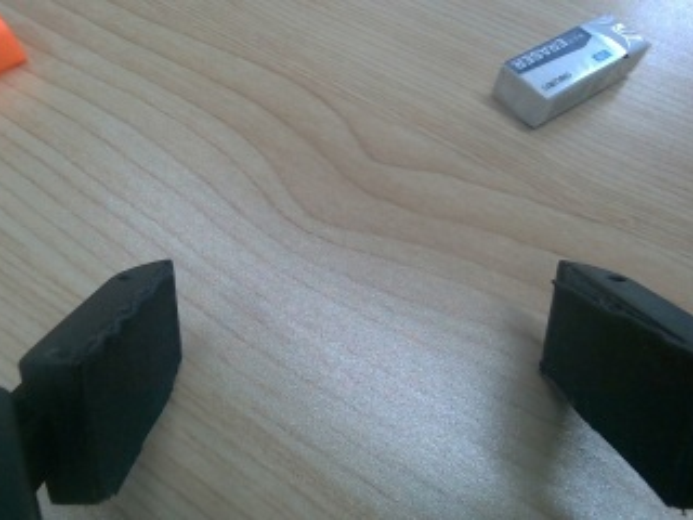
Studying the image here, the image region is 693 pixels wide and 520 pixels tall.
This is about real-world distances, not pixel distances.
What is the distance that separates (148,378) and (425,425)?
5.5 centimetres

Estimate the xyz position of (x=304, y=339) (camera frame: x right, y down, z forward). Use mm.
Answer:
(-10, 18, 105)

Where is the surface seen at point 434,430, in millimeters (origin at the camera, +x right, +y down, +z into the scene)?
(18, 35, 97)

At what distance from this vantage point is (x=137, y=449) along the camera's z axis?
71mm

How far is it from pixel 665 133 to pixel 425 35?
0.08 meters

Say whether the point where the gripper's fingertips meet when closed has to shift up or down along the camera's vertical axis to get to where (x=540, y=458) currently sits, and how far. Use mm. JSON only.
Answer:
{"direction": "down", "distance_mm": 33}

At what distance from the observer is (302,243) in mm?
116

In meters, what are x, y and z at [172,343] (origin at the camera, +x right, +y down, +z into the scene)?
(-0.033, 0.016, 0.087)

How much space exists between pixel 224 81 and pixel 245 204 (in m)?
0.05

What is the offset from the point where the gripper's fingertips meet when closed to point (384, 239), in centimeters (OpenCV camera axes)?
(0.6, -1.2, 0.5)

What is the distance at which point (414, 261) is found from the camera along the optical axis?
0.378 feet

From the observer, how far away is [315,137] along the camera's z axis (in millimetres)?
133

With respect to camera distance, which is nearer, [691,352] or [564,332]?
[691,352]

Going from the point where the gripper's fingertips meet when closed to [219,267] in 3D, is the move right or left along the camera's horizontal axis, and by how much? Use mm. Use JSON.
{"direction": "left", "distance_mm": 34}

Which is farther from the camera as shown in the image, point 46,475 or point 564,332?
point 564,332

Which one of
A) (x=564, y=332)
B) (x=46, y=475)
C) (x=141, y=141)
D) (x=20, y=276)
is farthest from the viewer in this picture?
(x=141, y=141)

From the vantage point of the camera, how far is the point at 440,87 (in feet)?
0.47

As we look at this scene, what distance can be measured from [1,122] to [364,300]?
11.8 centimetres

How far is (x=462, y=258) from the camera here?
4.57 inches

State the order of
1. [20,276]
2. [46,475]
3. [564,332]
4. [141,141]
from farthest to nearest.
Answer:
1. [141,141]
2. [20,276]
3. [564,332]
4. [46,475]

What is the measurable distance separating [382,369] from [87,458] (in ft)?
0.20

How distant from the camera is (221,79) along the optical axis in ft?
0.47

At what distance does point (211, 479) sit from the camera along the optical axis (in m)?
0.09

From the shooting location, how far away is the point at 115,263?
0.11 m

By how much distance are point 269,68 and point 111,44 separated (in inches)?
2.12

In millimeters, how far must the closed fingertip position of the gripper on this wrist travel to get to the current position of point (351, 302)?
5

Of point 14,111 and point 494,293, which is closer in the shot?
point 494,293
